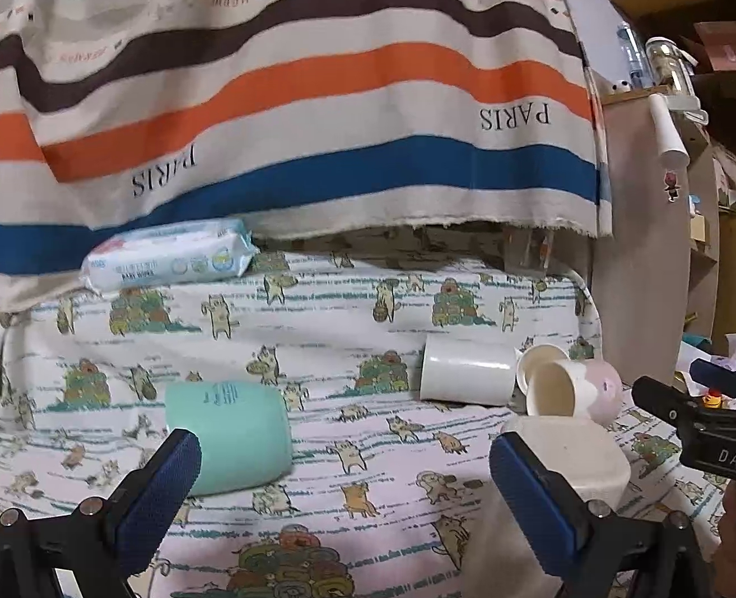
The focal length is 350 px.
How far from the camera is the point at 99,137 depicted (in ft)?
1.007

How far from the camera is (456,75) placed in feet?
1.269

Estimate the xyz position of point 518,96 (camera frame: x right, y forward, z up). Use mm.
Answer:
(227, 413, 305)

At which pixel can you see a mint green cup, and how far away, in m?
[226,434], 0.206 m

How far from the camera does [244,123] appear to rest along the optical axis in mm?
387

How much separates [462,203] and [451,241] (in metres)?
0.200

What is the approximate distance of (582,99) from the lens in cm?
42.5

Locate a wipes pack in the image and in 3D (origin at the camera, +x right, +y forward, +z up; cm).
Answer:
(171,260), at (-21.3, 33.3, 4.6)

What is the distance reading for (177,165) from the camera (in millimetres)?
396

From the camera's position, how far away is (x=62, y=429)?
266 millimetres

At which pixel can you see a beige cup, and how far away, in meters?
(562, 463), 0.121 meters

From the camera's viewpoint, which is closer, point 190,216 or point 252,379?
point 252,379

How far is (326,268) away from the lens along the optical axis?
469 mm

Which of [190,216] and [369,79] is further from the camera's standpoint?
[190,216]

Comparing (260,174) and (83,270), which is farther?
(260,174)

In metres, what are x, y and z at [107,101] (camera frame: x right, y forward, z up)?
(-0.320, 0.290, 0.266)

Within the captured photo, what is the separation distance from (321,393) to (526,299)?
0.337 m

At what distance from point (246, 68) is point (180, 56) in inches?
4.03

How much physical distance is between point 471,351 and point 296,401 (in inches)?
8.61

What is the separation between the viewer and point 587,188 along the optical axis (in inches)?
17.33
